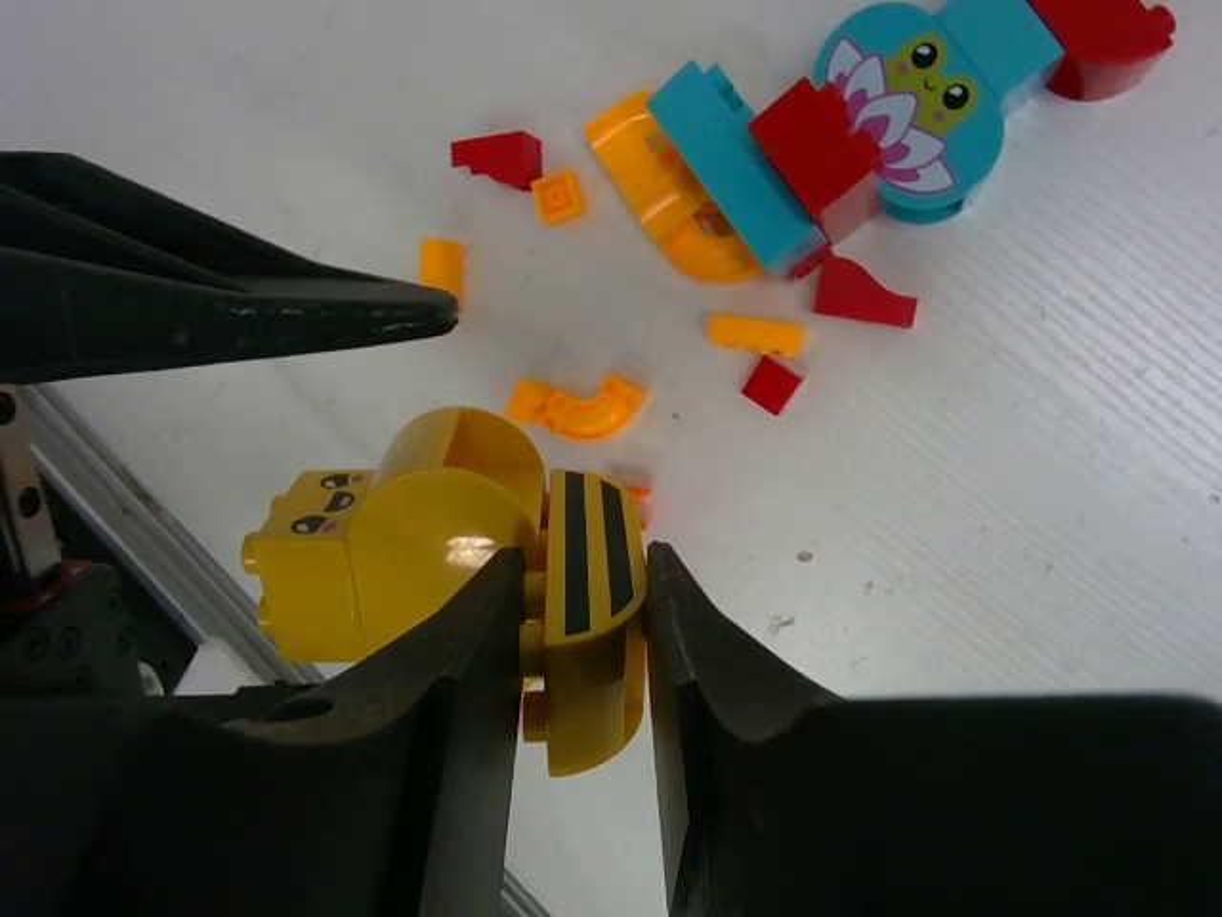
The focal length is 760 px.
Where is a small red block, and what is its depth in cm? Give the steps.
Position in the image: (506, 157)
Edge pixels: (451, 160), (541, 160)
Span in pixels = 541 - 451 = 90 px
Real span ≈ 3.5 cm
Depth = focal length * real span / span in pixels = 760 * 3.5 / 90 = 29.6 cm
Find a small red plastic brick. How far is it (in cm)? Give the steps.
Position in the image: (850, 295)
Edge pixels: (820, 283), (918, 300)
Span in pixels = sqrt((918 - 820)^2 + (300 - 283)^2) = 99 px
Real span ≈ 3.1 cm
Depth = focal length * real span / span in pixels = 760 * 3.1 / 99 = 23.8 cm
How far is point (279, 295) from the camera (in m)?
0.118
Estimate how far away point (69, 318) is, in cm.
9.9
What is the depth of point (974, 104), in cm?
20.9
